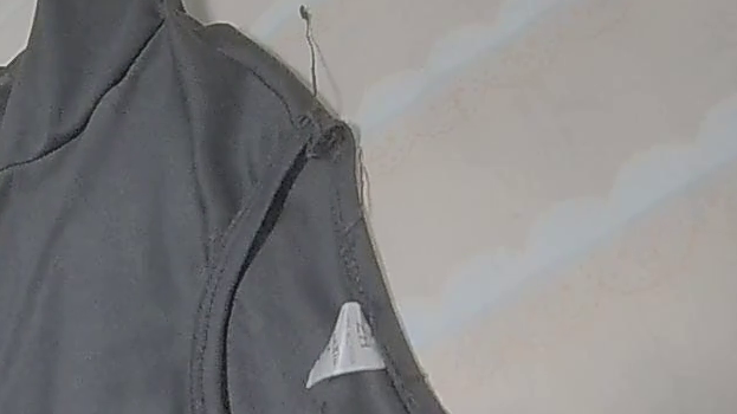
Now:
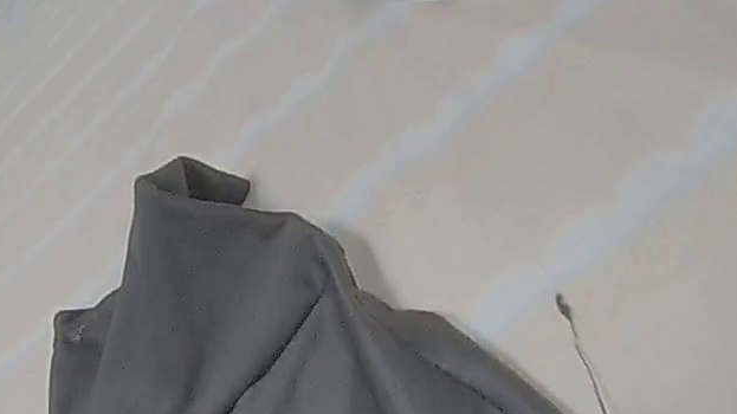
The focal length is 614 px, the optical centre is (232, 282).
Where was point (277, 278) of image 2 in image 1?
[133, 10]
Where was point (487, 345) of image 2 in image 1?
[258, 44]
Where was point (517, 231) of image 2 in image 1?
out of view
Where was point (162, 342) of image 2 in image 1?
[50, 64]
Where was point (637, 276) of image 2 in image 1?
out of view
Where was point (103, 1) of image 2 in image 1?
out of view
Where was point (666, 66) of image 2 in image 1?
out of view
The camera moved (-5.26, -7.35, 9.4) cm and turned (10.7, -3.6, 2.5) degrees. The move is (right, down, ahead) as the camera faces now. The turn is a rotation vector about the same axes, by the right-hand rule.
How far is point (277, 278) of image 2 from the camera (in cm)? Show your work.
In image 1: (133, 10)
Lens distortion: too large to triangulate
Estimated depth ≈ 21.4 cm
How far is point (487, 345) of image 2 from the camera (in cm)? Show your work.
In image 1: (258, 44)
Lens distortion: too large to triangulate
Estimated depth ≈ 17.7 cm
